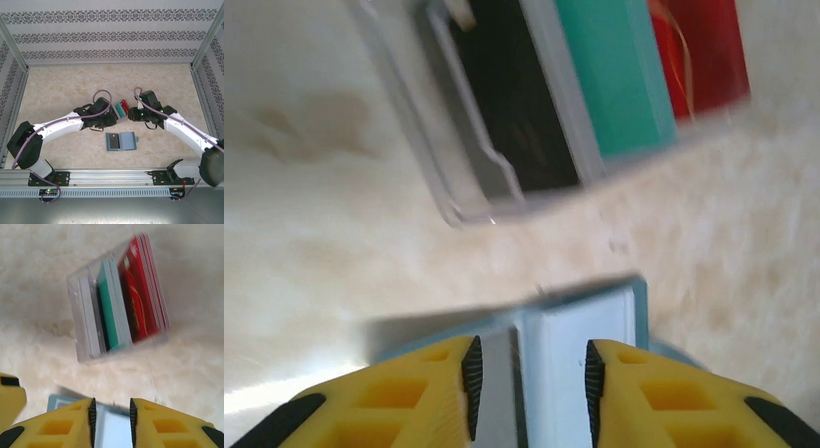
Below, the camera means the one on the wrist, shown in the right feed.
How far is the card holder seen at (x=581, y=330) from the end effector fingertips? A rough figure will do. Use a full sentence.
From the fingertips, the distance to the card holder seen at (x=581, y=330) comes to 5 in.
